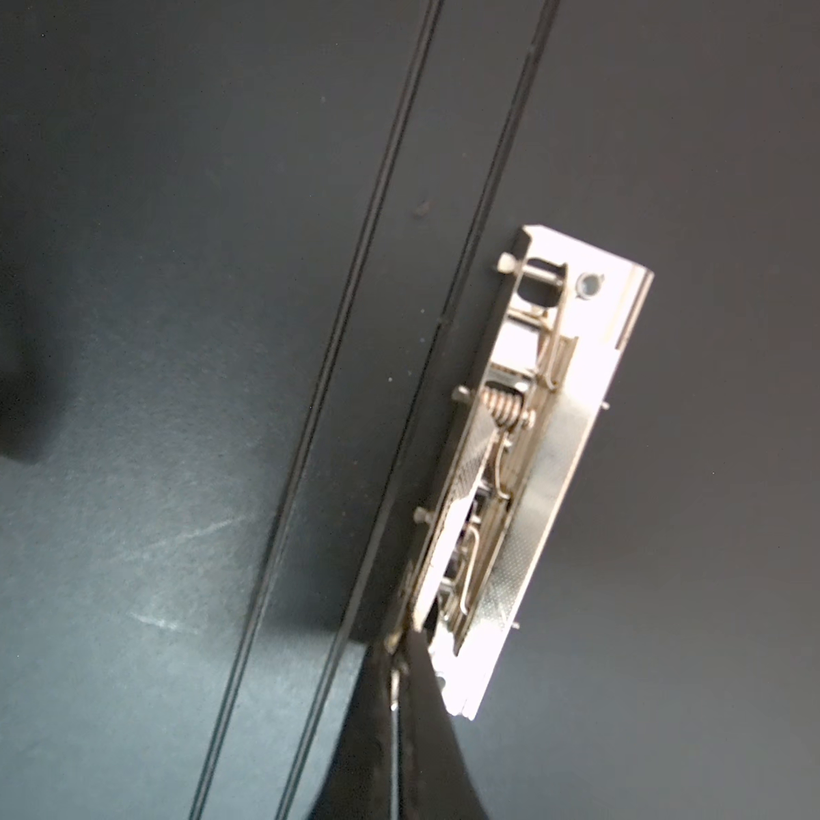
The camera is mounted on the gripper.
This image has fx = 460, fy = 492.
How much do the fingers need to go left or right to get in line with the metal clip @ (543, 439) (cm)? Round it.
Right: 3 centimeters
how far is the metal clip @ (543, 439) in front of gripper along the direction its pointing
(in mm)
Around 16 millimeters
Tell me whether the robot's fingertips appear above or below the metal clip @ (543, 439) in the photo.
Below
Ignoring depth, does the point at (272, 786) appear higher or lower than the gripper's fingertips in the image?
Lower
